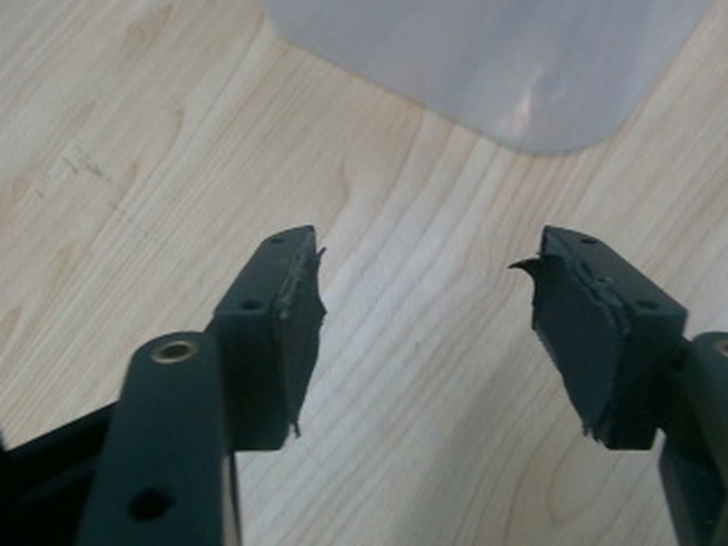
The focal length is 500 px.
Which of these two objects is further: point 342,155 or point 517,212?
point 342,155

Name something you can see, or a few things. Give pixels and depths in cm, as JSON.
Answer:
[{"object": "box", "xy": [549, 69], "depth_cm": 17.7}]

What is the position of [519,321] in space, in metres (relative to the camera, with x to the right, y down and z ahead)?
(0.049, 0.015, 0.151)

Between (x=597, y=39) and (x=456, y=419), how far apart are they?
0.472 feet

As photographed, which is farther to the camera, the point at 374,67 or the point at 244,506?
the point at 374,67

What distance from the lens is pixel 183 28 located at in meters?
0.262

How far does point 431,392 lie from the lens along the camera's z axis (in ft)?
0.506

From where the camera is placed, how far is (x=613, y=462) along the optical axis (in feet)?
0.428

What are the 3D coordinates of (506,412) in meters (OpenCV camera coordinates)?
(0.042, 0.042, 0.144)

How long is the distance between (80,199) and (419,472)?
7.99 inches

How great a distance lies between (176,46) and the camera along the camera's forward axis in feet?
0.849

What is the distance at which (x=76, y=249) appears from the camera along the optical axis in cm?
23.2

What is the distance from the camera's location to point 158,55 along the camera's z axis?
26.2 centimetres

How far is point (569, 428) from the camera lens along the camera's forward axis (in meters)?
0.137

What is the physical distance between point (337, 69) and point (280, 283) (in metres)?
0.157

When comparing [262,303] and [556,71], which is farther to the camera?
[556,71]

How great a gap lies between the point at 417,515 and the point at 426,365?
0.044 meters

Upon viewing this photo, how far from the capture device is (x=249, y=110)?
0.736 feet
